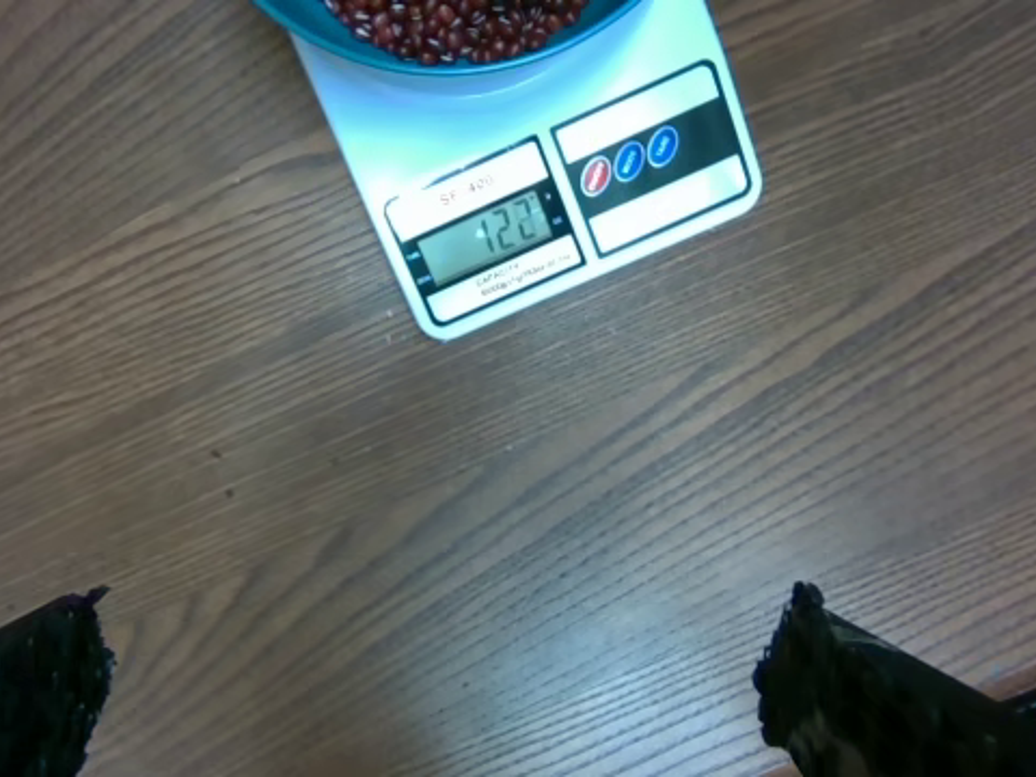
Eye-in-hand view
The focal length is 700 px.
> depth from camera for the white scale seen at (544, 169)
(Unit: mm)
282 millimeters
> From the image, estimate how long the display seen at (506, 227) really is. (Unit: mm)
51 millimeters
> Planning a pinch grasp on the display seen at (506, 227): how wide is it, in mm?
21 millimeters
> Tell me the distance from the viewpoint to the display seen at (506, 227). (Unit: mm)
288 millimeters
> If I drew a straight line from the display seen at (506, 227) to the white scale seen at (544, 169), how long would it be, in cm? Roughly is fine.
3 centimeters
